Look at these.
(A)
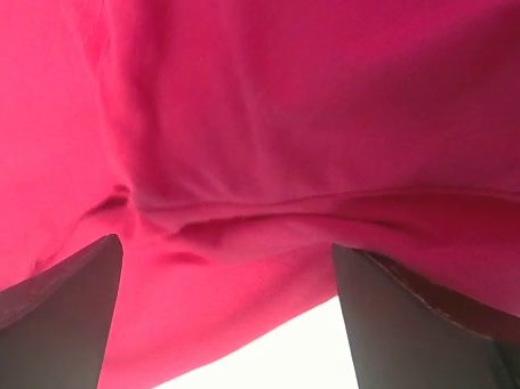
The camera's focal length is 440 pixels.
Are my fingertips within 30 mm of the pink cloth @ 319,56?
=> No.
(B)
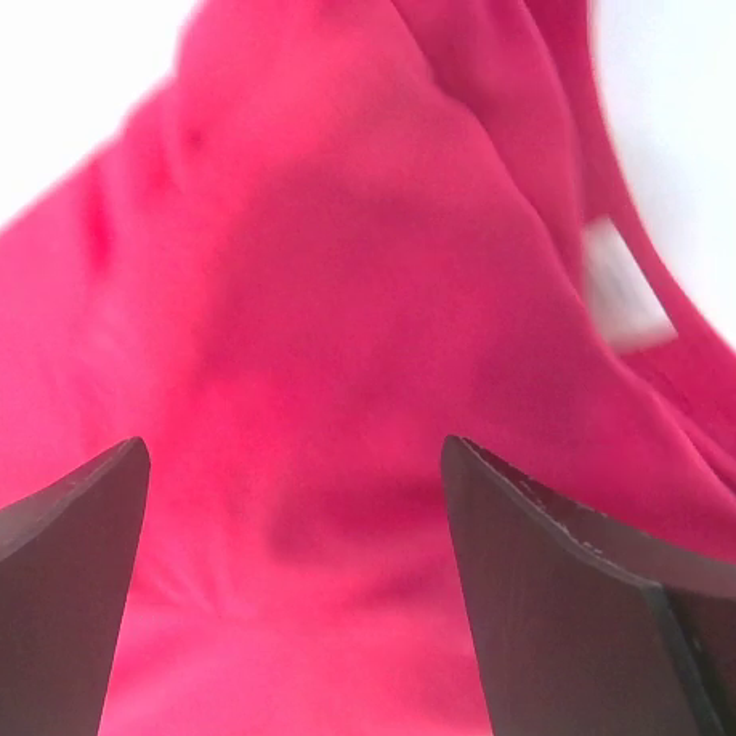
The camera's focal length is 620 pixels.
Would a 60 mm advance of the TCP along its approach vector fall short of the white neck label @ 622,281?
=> No.
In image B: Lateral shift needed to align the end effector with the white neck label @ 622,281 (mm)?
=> Right: 81 mm.
